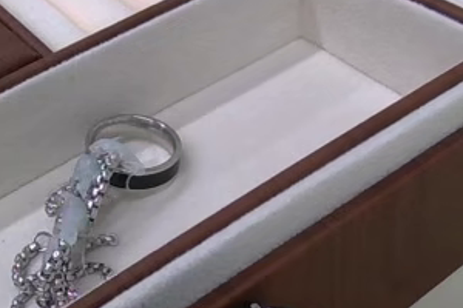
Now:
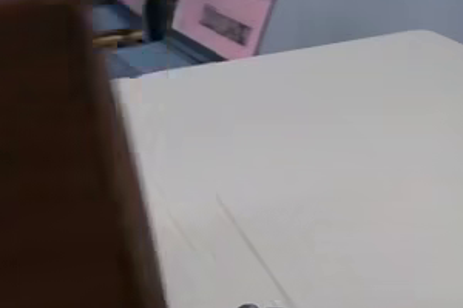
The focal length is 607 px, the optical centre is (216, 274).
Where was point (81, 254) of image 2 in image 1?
moved
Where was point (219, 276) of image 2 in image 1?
out of view
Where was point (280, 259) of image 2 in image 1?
out of view
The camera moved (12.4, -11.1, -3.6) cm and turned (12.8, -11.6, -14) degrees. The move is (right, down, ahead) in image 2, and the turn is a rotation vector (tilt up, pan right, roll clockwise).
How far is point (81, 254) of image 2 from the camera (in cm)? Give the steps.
Same point in image 1: it moved, so can't triangulate
Depth by eye ≈ 6.2 cm
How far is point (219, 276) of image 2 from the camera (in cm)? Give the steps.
Same point in image 1: out of view, so can't triangulate
Depth by eye ≈ 37.3 cm
